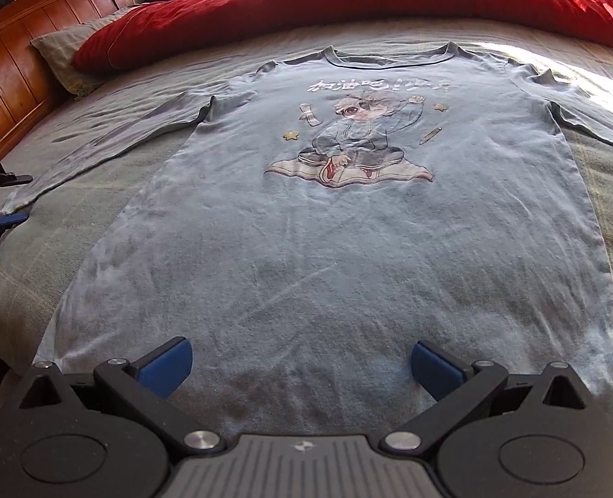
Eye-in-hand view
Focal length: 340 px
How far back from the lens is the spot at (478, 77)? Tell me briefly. Somewhere near 316 mm.
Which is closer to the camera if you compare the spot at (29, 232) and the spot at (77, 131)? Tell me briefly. The spot at (29, 232) is closest.
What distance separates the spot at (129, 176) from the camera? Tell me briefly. Somewhere near 332 mm.
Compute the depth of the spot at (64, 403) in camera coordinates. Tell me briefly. Looks like 59 mm.
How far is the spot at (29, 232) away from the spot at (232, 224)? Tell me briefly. I get 302 mm.
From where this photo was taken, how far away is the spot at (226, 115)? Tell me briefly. 358 mm.
